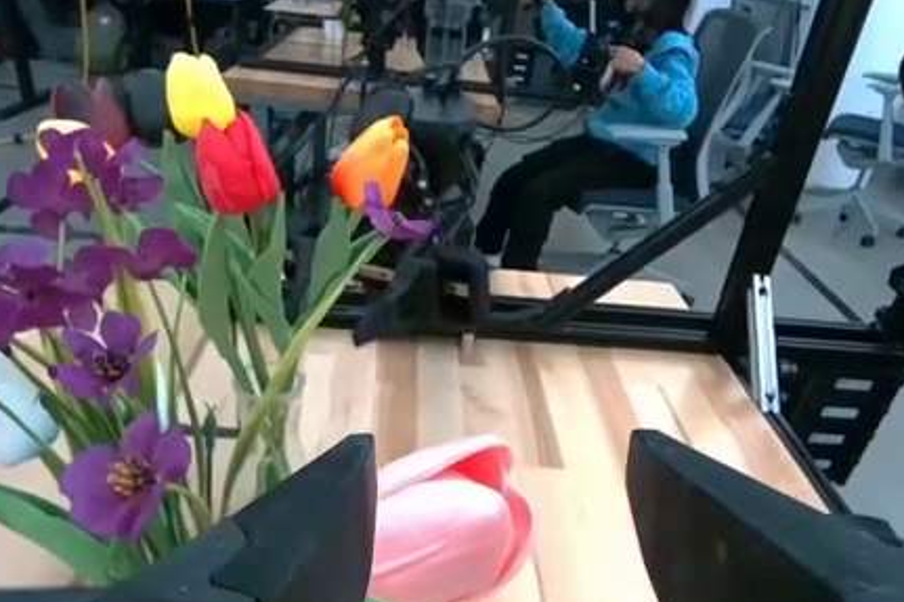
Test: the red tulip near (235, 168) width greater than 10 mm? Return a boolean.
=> true
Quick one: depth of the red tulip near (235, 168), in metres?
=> 0.317 m
